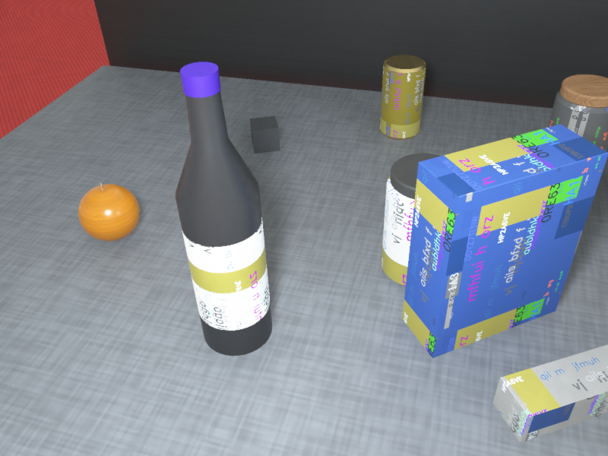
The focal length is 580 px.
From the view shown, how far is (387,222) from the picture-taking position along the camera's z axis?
65.4 centimetres

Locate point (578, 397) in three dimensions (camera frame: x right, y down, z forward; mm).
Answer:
(243, 149, 514)

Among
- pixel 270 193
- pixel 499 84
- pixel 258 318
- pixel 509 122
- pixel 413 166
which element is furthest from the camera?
pixel 499 84

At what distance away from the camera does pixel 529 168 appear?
507 millimetres

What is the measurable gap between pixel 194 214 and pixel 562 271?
0.384 meters

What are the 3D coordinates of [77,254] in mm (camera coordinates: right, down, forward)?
(-293, 34, 755)

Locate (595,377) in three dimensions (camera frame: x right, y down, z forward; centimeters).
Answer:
(26.5, 13.6, 52.9)

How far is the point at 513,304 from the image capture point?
606 millimetres

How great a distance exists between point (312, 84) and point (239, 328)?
71.4 cm

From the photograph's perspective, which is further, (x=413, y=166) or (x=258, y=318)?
(x=413, y=166)

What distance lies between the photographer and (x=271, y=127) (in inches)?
36.27

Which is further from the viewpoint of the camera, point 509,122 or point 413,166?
point 509,122

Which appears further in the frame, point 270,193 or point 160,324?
point 270,193

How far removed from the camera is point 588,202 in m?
0.555

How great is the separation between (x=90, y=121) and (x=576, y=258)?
0.824 metres

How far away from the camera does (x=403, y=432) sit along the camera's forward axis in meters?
0.538

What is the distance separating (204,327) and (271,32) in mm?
720

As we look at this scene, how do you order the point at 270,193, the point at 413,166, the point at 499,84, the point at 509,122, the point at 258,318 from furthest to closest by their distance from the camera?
the point at 499,84 > the point at 509,122 > the point at 270,193 > the point at 413,166 > the point at 258,318

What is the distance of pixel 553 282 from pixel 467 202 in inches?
7.73

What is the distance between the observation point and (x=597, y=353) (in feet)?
1.805

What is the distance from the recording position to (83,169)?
36.20 inches

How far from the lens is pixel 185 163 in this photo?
1.652ft

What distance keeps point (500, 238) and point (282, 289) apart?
267mm
